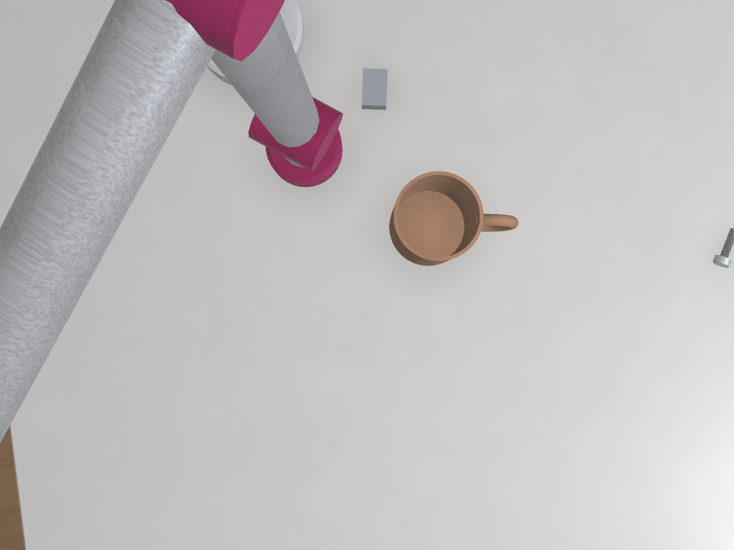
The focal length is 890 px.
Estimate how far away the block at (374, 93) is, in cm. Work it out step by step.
Actual span ≈ 3.7 cm
Endpoints: (374, 109), (375, 69)
Span in the image = √((375 - 374)² + (109 - 69)²) = 40 px
Distance from the camera = focal length × actual span / span in the image = 890 × 3.7 / 40 = 82.3 cm
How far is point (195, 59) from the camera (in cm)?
33.1
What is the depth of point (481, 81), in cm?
84.5
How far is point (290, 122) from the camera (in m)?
0.590
